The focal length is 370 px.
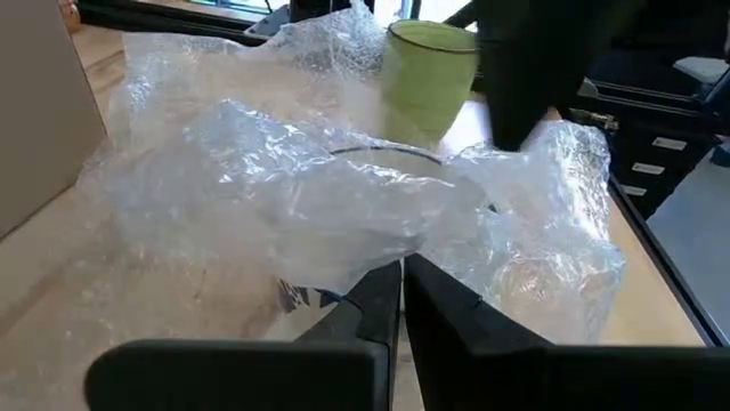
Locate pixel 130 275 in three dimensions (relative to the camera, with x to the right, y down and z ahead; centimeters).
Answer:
(-14.6, 4.1, 22.6)

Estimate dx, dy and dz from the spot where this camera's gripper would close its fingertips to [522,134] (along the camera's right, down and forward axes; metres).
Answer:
(0.048, -0.047, 0.029)

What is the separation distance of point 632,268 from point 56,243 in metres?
0.404

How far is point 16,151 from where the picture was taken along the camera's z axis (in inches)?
8.98

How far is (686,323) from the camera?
0.797ft

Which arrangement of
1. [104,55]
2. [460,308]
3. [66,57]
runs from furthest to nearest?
[104,55], [66,57], [460,308]

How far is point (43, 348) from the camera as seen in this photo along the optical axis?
18.8cm

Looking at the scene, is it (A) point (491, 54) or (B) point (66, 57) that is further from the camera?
(B) point (66, 57)

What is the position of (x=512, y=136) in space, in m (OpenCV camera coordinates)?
(0.055, -0.028, 0.140)

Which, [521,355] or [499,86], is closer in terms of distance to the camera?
[521,355]

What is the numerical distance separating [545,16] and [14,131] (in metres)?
0.295

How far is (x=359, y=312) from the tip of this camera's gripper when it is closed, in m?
0.043

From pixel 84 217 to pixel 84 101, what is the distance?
0.312ft

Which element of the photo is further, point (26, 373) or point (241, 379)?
point (26, 373)

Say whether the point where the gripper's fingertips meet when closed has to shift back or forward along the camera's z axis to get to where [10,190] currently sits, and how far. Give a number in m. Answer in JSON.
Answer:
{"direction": "forward", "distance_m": 0.117}

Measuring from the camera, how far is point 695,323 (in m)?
0.244

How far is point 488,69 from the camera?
0.455 ft

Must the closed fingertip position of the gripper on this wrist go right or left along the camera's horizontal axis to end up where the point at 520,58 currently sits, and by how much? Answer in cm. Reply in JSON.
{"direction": "right", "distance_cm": 4.2}

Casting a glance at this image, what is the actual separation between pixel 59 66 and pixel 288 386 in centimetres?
32.2

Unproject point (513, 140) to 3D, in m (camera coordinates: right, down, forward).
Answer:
(0.056, -0.026, 0.141)

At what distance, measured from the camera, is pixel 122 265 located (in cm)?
23.0

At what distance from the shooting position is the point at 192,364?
3.4 centimetres

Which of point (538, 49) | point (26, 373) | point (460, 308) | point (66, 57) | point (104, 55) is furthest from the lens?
point (104, 55)

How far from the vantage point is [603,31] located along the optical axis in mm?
117

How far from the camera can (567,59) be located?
124 mm

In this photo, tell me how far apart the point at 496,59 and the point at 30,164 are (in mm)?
289
